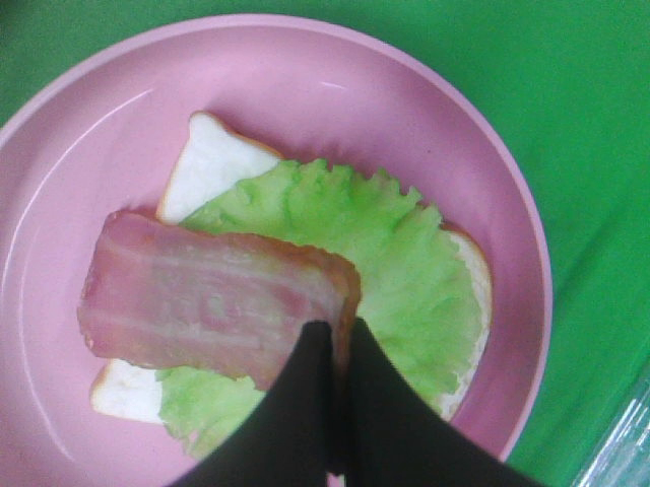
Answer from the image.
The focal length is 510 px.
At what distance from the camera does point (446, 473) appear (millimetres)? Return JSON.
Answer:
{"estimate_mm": 62}
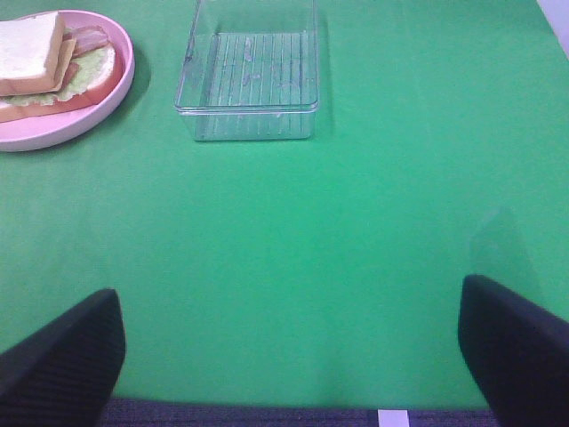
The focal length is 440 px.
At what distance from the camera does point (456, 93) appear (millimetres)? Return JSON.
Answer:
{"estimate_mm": 456}
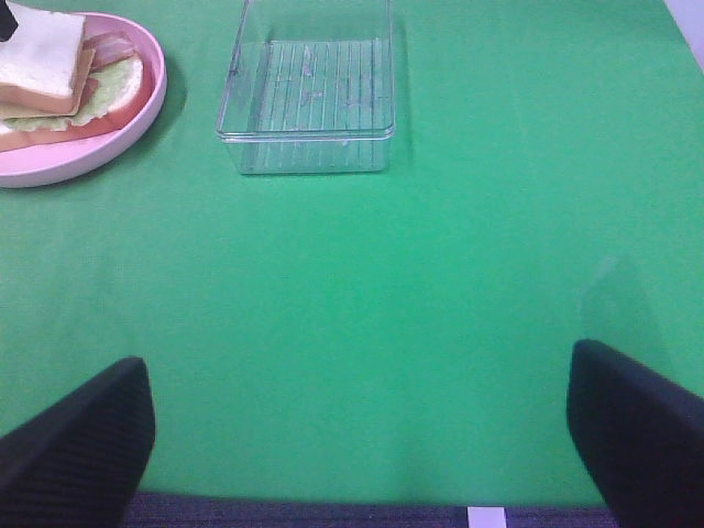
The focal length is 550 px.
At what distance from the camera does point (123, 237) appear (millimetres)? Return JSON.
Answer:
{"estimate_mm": 407}
